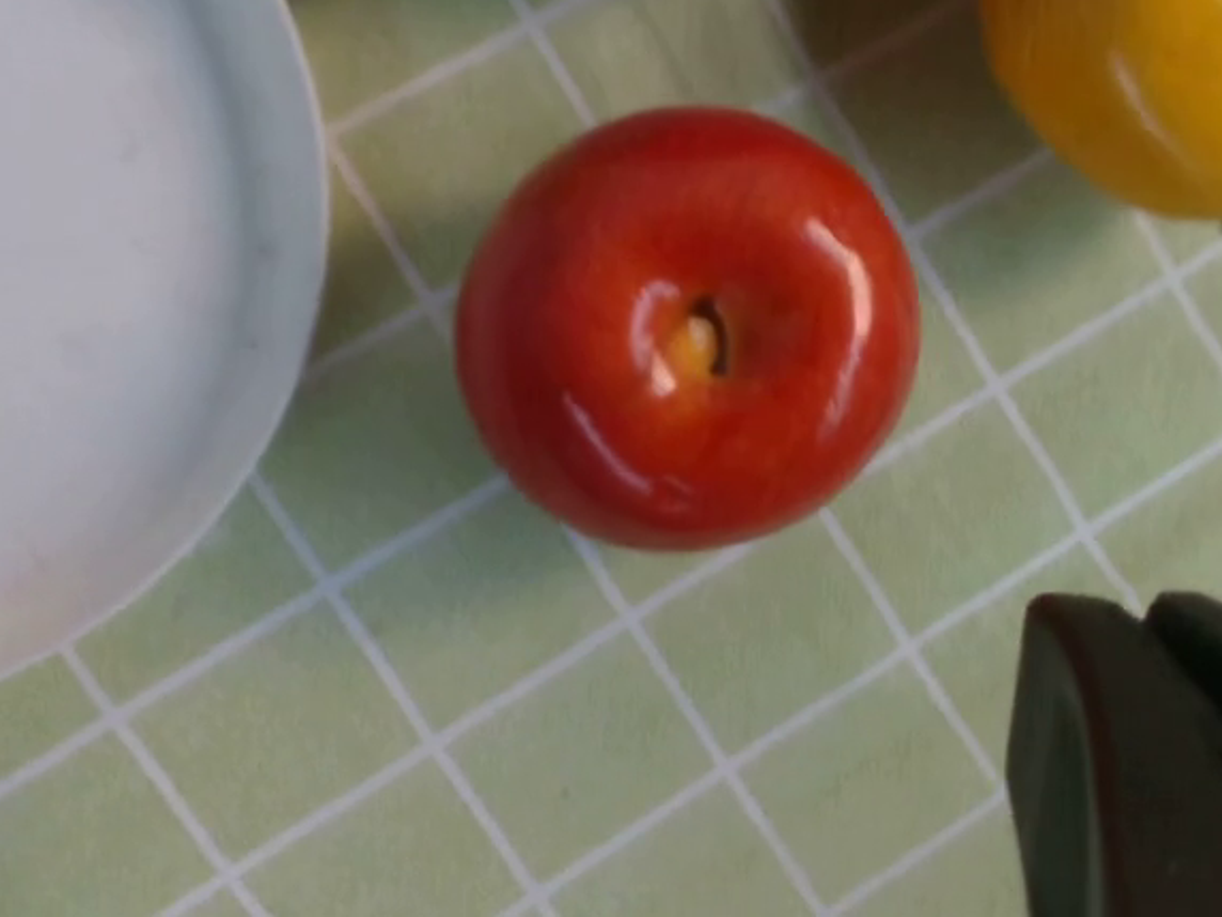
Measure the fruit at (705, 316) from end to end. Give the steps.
True span ≈ 7.5 cm
Endpoints: (496, 456), (877, 203)
Span in the image = √((877 - 496)² + (456 - 203)²) = 457 px
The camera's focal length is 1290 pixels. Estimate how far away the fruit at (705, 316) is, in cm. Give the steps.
Depth = focal length × true span / span in the image = 1290 × 7.5 / 457 = 21.2 cm
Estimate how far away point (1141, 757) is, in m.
0.081
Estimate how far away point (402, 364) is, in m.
0.263
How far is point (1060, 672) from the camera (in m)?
0.095
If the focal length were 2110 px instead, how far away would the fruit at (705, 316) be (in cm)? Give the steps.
Depth = focal length × true span / span in the image = 2110 × 7.5 / 457 = 34.6 cm
